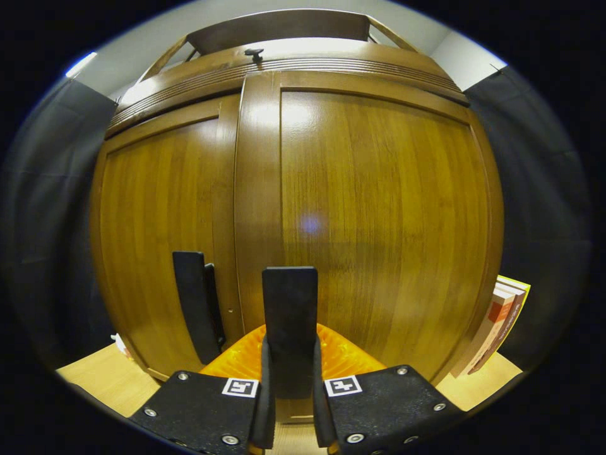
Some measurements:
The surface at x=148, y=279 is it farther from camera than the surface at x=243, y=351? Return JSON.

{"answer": true}

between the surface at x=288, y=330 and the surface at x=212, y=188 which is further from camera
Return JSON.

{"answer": "surface at x=212, y=188"}

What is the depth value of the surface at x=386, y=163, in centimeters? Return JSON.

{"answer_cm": 14.7}

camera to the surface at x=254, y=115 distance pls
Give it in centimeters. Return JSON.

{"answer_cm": 15.0}

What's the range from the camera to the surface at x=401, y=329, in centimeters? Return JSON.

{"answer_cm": 15.0}

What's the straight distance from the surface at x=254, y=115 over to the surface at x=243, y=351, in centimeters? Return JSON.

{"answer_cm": 20.1}

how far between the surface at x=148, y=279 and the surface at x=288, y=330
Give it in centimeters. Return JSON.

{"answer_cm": 19.2}

